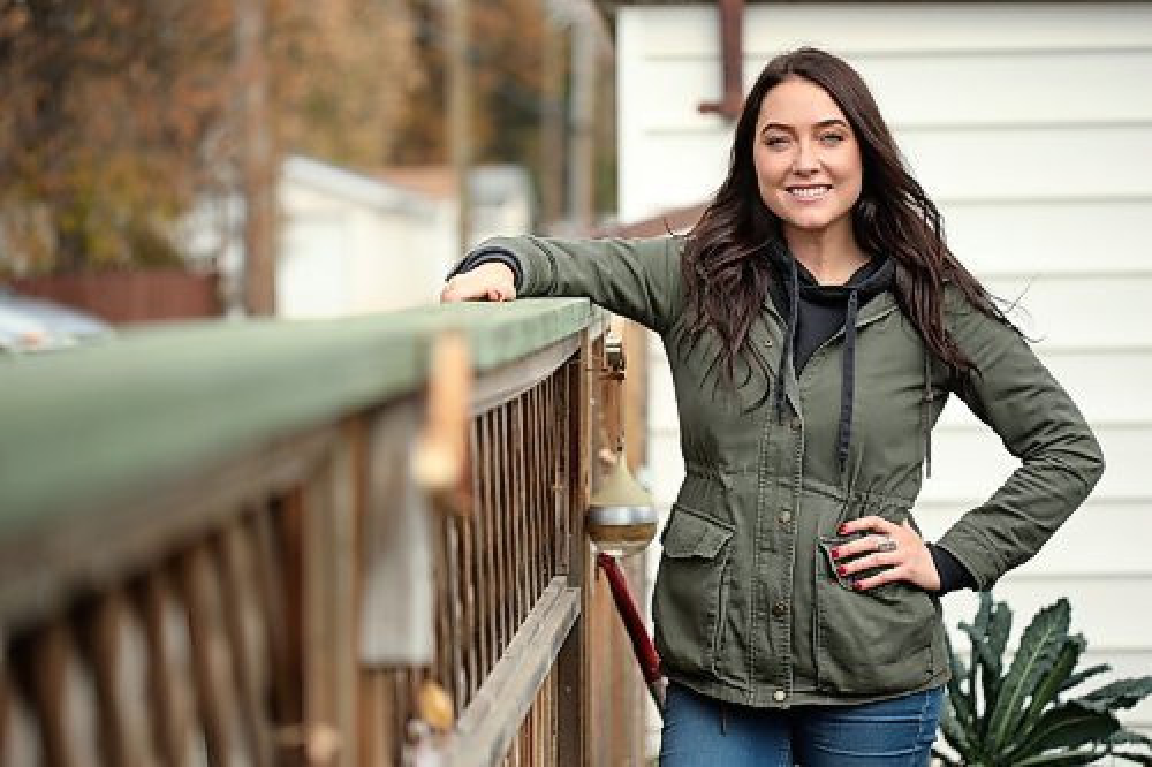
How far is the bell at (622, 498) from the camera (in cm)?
423.8
